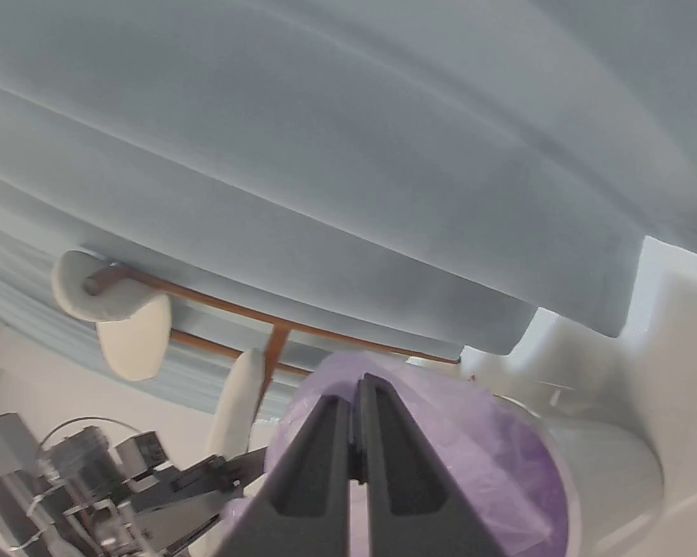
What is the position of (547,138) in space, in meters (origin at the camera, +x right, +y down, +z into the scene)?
(0.174, -0.117, 0.239)

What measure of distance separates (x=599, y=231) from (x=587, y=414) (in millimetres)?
268

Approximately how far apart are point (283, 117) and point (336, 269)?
235 millimetres

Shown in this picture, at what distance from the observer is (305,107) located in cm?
21.4

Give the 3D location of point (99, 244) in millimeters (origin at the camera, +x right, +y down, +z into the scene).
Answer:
(-407, -42, 462)

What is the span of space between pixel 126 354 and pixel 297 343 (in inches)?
16.57

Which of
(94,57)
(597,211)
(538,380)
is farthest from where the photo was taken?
(538,380)

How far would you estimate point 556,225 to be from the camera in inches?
11.04

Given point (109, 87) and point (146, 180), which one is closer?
point (109, 87)

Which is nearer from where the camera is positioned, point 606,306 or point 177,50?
point 177,50

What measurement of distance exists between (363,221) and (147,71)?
0.20 metres

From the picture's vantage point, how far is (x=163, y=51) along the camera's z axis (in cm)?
18.3

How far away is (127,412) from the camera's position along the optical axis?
280.4 centimetres

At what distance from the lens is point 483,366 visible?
0.63 m

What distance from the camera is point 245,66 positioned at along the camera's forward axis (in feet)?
0.65

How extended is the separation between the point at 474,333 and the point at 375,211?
348mm

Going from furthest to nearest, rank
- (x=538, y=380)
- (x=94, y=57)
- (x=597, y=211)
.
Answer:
(x=538, y=380)
(x=597, y=211)
(x=94, y=57)

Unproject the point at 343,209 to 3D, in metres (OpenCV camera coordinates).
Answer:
(-0.004, -0.050, 0.237)

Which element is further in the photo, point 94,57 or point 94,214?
point 94,214

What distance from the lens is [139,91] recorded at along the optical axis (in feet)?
0.61

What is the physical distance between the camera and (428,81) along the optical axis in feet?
0.71

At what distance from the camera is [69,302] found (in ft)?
1.25

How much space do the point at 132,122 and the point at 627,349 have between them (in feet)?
1.92
